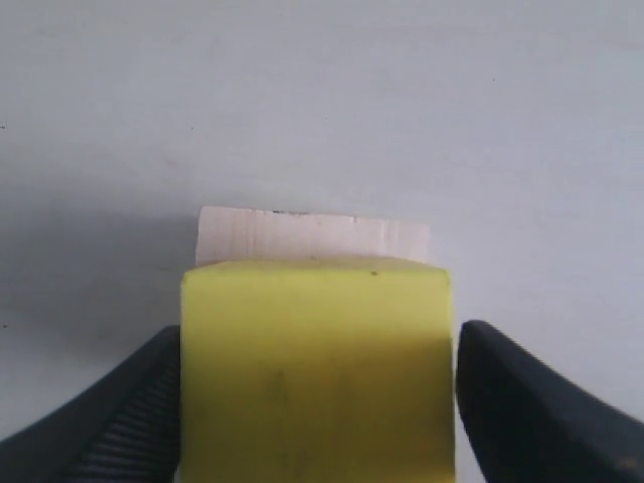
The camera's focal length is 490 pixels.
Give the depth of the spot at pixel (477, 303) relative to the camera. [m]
0.249 metres
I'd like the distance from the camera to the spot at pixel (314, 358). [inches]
3.9 inches
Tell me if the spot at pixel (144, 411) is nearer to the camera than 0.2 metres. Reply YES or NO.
YES
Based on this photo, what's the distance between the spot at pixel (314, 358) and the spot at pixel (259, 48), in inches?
7.8 inches
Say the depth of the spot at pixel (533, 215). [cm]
25.0 centimetres
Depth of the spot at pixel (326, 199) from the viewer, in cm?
25.2 centimetres
